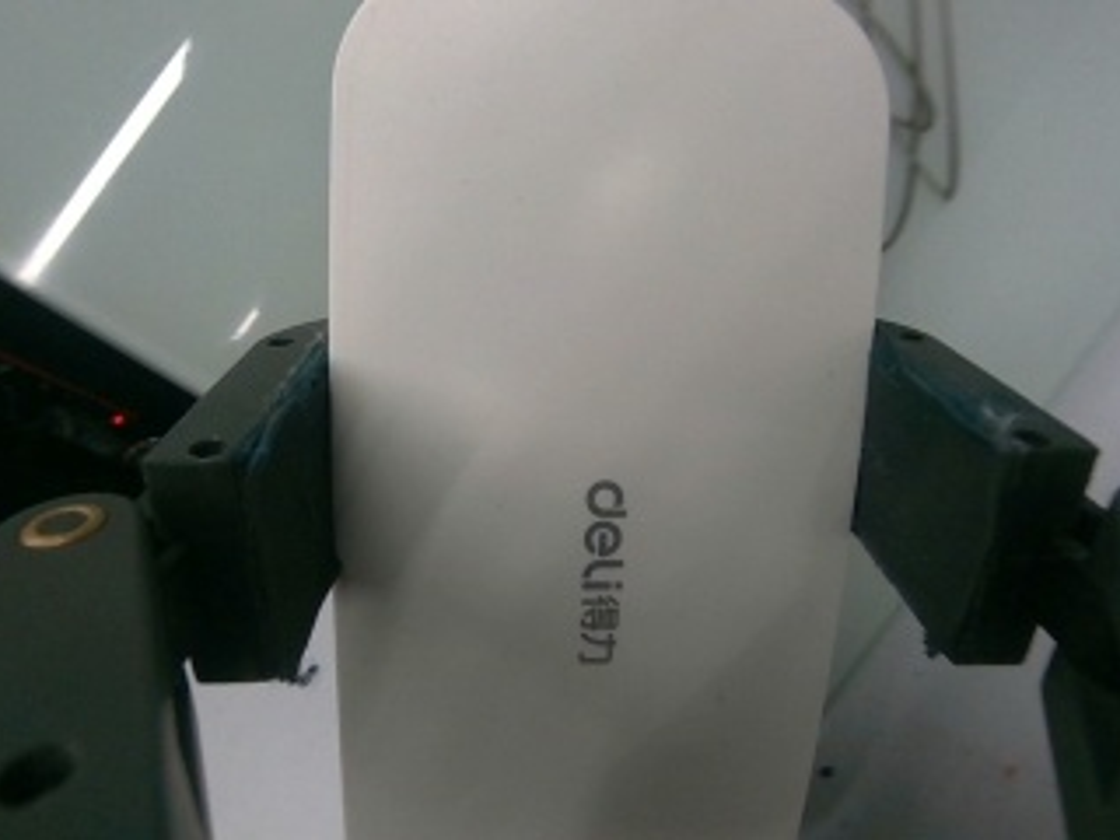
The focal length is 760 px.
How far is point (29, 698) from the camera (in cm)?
4.9
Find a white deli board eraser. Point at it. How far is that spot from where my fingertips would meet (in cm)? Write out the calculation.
Where the fingertips would meet: at (583, 387), depth ≈ 10.8 cm
White deli board eraser: at (607, 159), depth ≈ 8.2 cm
Forward = object depth − fingertip depth = 8.2 − 10.8 = -2.6 cm
Right of the fingertips ≈ 0.1 cm
Down from the fingertips ≈ -2.4 cm
Total distance = √(forward² + right² + down²) = √((-2.6)² + 0.1² + (-2.4)²) = 3.5 cm
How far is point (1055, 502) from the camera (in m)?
0.065
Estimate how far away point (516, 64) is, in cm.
8.0
